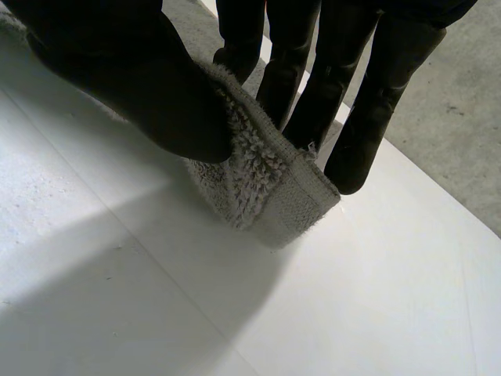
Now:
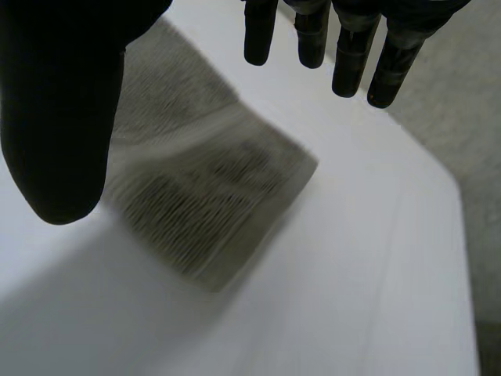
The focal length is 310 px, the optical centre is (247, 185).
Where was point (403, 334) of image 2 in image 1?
out of view
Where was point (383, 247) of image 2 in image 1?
[464, 349]
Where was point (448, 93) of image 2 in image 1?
[490, 149]
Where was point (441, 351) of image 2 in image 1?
out of view
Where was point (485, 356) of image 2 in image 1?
out of view
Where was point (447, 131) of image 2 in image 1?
[491, 189]
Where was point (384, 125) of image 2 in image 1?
[422, 183]
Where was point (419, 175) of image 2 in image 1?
[471, 241]
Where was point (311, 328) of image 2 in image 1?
out of view
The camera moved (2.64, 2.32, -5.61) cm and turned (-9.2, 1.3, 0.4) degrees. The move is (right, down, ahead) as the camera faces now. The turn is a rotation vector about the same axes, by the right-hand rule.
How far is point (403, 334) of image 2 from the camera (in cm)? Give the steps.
Match in image 1: out of view, so can't triangulate
Depth by eye ≈ 26.8 cm
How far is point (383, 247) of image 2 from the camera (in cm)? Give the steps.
Match in image 1: (464, 349)
Lens distortion: small
Corrected for the turn = (464, 349) rotated by (9.2, -1.3, -0.4) degrees = (441, 287)
Parallax in x = 441 − 383 = 58 px
Pixels from centre = 441 − 247 = 194 px
Depth = (focal length × move right − pixels from centre × move ahead) ÷ parallax = (310 × 2.64 − 194 × (-5.61)) ÷ 58 = (818.4 − (-1088.34)) ÷ 58 = 1906.74 ÷ 58 = 32.9 cm
